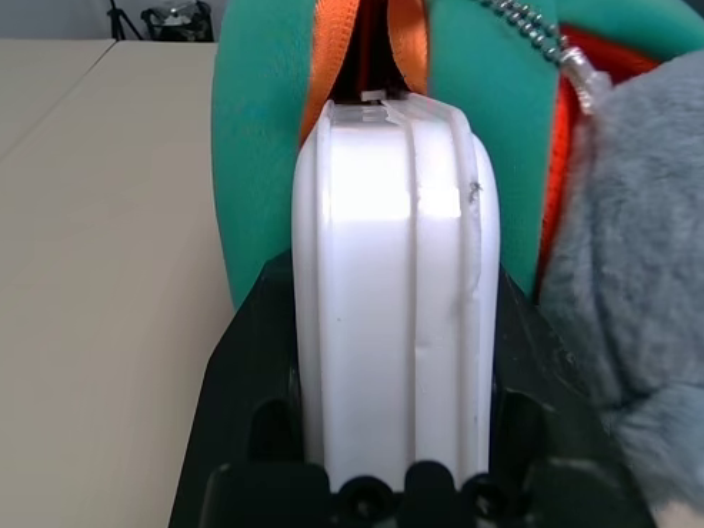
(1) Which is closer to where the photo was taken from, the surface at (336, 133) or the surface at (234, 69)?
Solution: surface at (336, 133)
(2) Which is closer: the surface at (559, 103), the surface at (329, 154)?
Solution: surface at (329, 154)
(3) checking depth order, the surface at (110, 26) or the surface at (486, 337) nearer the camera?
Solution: surface at (486, 337)
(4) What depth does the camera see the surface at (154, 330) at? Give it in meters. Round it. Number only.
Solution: 0.36
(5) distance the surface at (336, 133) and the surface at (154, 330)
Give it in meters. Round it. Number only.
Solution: 0.31
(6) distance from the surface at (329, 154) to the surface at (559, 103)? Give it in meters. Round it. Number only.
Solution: 0.06
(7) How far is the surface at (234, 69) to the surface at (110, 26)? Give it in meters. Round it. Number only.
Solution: 2.51
